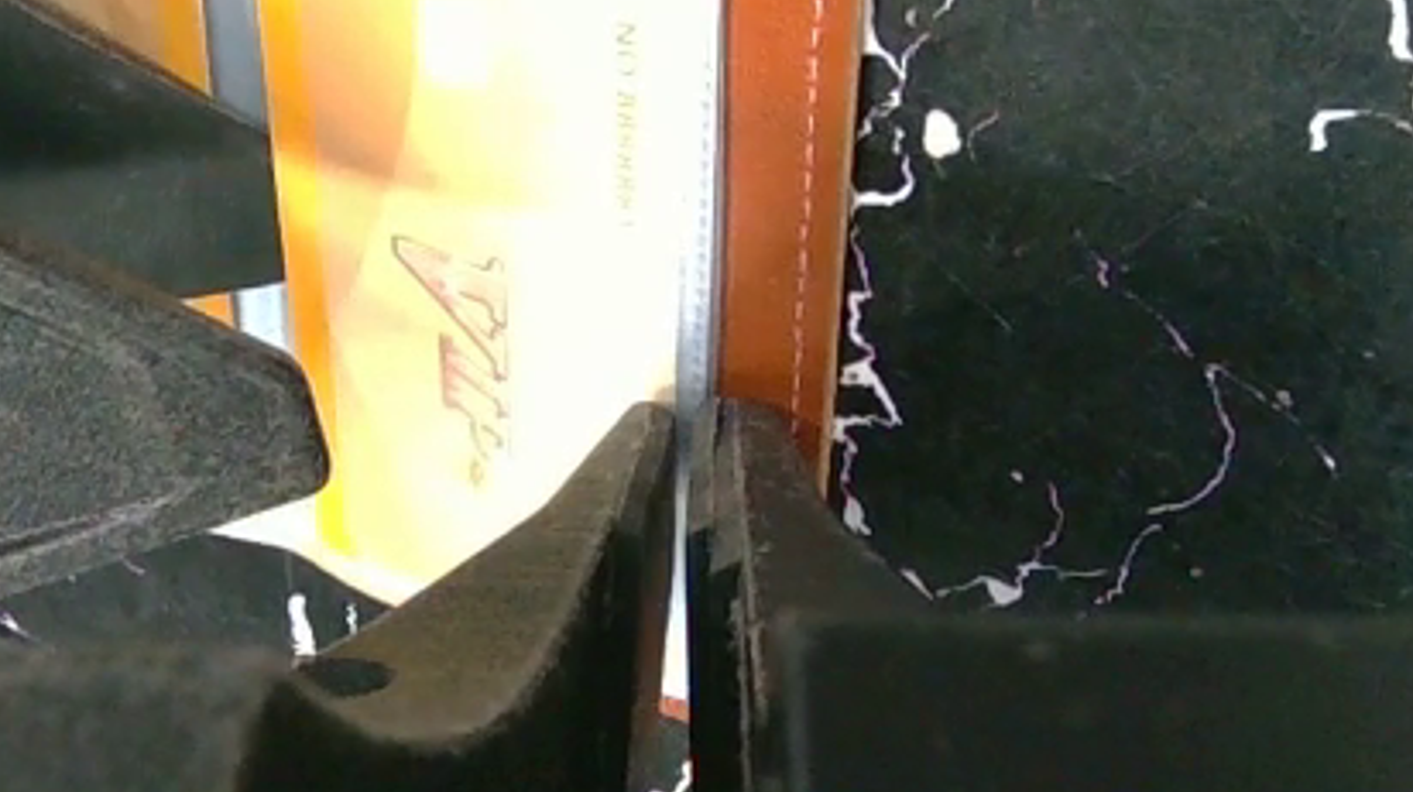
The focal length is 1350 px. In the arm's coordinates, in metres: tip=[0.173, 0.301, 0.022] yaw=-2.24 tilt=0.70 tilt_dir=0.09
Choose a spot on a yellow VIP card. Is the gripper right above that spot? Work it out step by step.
Yellow VIP card: at (492, 90)
Spot straight below the gripper: (683, 425)
Offset right in the picture ≈ -0.022 m
Offset up in the picture ≈ 0.035 m
Picture right, in the arm's axes = (cos(yaw), sin(yaw)) = (cos(-2.24), sin(-2.24)) = (-0.620, -0.784)
Picture up, in the arm's axes = (-sin(yaw), cos(yaw)) = (0.784, -0.620)
Move = offset right × picture right + offset up × picture up = -0.022 × (-0.620, -0.784) + 0.035 × (0.784, -0.620) = (0.041, -0.004) m
Target = tip + move = (0.173, 0.301) + (0.041, -0.004) = (0.214, 0.297) m
Length of the move = √(0.041² + (-0.004)²) = 0.041 m
Lined up (within 0.02 m)? 0.041 ≥ 0.02, so no
